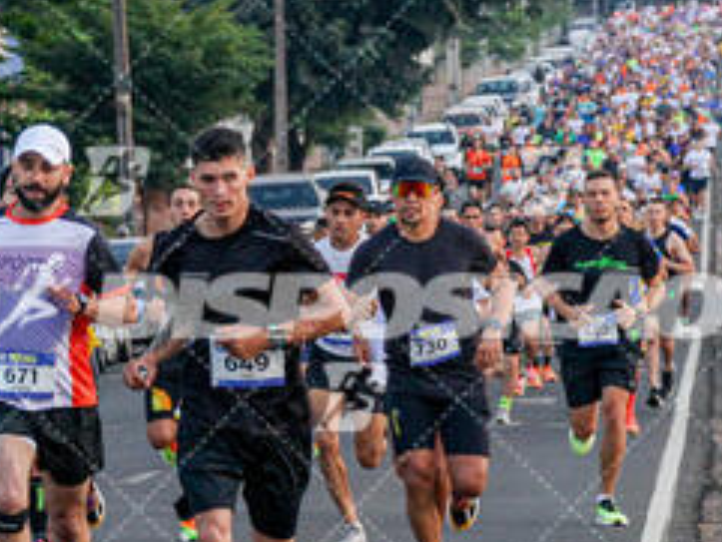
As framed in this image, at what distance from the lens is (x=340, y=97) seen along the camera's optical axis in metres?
59.8

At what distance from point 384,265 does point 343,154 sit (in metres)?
54.0

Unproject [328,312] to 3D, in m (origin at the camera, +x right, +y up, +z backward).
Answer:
(-0.12, -0.16, -9.58)

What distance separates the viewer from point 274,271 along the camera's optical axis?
31.5 feet

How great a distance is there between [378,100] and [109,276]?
4991cm

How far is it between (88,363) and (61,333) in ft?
0.81

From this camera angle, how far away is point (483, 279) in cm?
1218

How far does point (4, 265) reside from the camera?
33.1 feet

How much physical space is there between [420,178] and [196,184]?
8.98 ft

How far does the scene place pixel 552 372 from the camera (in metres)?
29.2

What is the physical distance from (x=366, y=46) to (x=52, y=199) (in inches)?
1935

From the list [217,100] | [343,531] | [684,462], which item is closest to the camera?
[343,531]

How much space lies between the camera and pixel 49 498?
1024 centimetres

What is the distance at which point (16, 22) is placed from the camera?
114 feet

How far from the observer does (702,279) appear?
127ft

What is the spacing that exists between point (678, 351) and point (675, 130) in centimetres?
3216

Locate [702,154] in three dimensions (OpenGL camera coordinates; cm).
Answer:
(733, 251, -5518)

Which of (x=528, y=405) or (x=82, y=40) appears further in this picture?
(x=82, y=40)

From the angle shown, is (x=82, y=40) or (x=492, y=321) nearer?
(x=492, y=321)

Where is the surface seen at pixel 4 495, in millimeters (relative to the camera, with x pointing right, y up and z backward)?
(-1366, -861, -9890)

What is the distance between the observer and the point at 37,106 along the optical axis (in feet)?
137

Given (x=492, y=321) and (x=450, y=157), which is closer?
(x=492, y=321)

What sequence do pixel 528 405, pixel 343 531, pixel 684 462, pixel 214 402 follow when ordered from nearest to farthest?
pixel 214 402 → pixel 343 531 → pixel 684 462 → pixel 528 405
